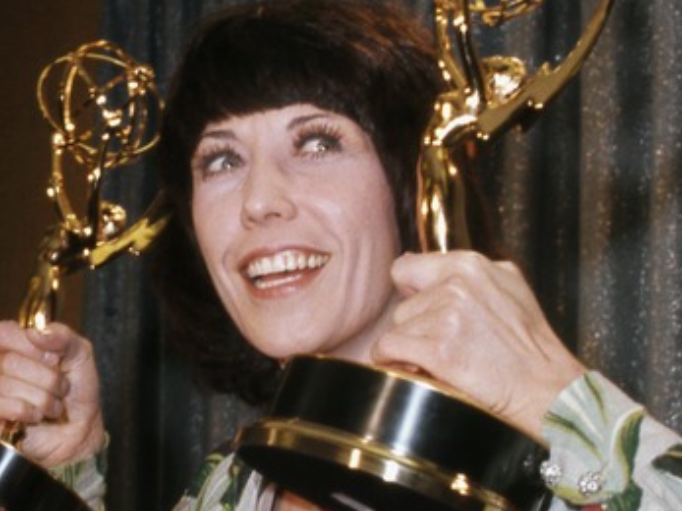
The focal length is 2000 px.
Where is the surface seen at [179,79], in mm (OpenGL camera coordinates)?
(-135, 148, -1677)

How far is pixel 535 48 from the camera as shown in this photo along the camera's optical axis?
2344mm

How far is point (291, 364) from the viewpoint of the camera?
1165 mm

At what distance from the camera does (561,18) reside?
234cm

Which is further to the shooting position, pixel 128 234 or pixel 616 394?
pixel 128 234

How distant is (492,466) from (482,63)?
0.29 meters

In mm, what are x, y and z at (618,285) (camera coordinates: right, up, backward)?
(309, -34, -2243)

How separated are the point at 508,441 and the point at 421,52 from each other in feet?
1.92

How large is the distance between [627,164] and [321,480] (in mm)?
1158

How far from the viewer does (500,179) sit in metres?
2.39

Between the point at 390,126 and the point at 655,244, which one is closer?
the point at 390,126

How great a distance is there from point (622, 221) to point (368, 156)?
0.73m

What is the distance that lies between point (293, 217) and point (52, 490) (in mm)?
276

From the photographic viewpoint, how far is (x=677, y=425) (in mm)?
2118

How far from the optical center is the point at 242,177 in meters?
1.58

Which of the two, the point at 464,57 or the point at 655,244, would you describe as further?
the point at 655,244

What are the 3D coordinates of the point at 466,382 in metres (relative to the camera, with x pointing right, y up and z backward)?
(0.07, -0.07, -1.14)

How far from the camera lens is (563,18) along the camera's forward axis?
2.34 metres

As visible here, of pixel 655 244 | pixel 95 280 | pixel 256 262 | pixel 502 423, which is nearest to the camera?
pixel 502 423

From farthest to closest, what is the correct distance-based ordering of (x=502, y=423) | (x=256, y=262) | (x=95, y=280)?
(x=95, y=280), (x=256, y=262), (x=502, y=423)

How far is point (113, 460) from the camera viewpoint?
3.22 metres

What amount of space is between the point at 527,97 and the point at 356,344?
428 millimetres

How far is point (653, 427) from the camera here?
119 centimetres
